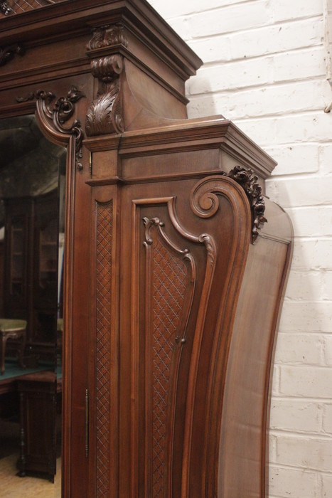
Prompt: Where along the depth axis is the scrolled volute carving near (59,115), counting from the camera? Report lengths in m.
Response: 1.5

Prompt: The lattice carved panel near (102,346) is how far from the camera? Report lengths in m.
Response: 1.5

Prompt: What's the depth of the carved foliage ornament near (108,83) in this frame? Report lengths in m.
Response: 1.5

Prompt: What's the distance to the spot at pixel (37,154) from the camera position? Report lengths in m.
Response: 1.6

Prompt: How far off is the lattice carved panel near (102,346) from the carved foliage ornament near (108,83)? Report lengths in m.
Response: 0.5

